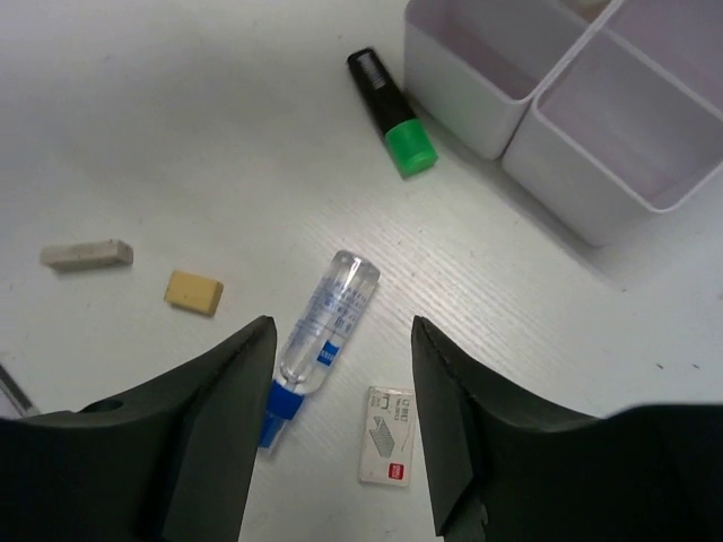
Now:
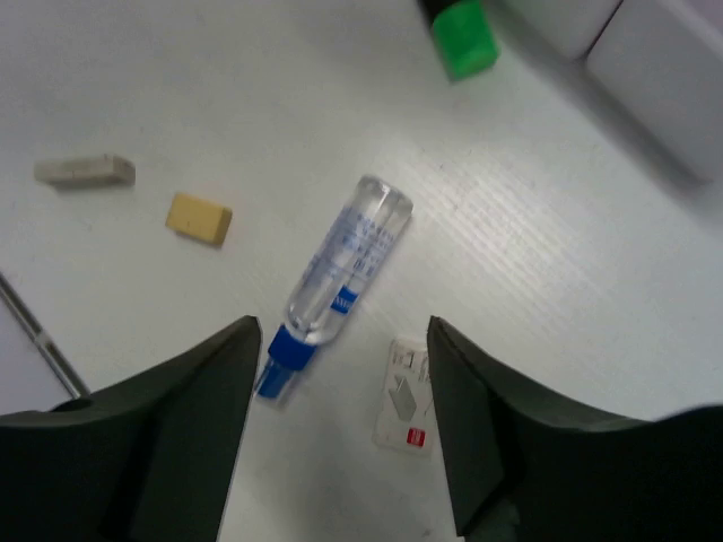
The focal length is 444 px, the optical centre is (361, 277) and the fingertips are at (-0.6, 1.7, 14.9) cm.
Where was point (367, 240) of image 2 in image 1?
[345, 302]
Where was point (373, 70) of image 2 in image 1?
[339, 170]
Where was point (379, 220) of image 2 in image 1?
[353, 286]
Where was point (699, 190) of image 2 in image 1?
[593, 253]
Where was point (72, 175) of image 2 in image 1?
[78, 258]
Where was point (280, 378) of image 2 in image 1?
[273, 427]
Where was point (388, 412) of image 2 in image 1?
[370, 450]
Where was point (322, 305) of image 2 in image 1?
[307, 360]
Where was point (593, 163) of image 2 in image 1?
[515, 235]
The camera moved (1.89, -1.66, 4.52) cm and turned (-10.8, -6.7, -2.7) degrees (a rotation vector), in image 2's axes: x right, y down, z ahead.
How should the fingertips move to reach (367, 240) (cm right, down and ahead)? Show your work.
Same point in image 1: (345, 302)
Lens distortion: small
Without the rotation = (345, 302) rotated by (10.8, 6.7, 2.7) degrees = (398, 218)
Shift in x = 398 - 367 = 31 px
Pixels from centre = 398 - 361 = 37 px
Depth = (focal length * move right - pixels from centre * move ahead) / shift = (444 * 1.89 - 37 * 4.52) / 31 = (839.16 - 167.24) / 31 = 671.92 / 31 = 21.7 cm
Right of the camera = (x - centre x) * depth / focal length = (367 - 361) * 21.7 / 444 = 0.3 cm
Down from the camera = (y - centre y) * depth / focal length = (240 - 277) * 21.7 / 444 = -1.8 cm
Offset = (right, down, depth) - fingertips = (0.3, -1.8, 21.7) - (-0.6, 1.7, 14.9) = (0.9, -3.5, 6.8) cm
Is that point where the fingertips would close? no
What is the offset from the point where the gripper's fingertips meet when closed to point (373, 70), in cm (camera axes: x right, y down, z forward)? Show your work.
Same point in image 1: (339, 170)
Lens distortion: small
Without the rotation = (339, 170) rotated by (10.8, 6.7, 2.7) degrees = (399, 76)
Shift in x = 399 - 373 = 26 px
Pixels from centre = 399 - 361 = 38 px
Depth = (focal length * move right - pixels from centre * move ahead) / shift = (444 * 1.89 - 38 * 4.52) / 26 = (839.16 - 171.76) / 26 = 667.4 / 26 = 25.7 cm
Right of the camera = (x - centre x) * depth / focal length = (373 - 361) * 25.7 / 444 = 0.7 cm
Down from the camera = (y - centre y) * depth / focal length = (70 - 277) * 25.7 / 444 = -12.0 cm
Offset = (right, down, depth) - fingertips = (0.7, -12.0, 25.7) - (-0.6, 1.7, 14.9) = (1.3, -13.7, 10.8) cm
Is that point where the fingertips would close? no
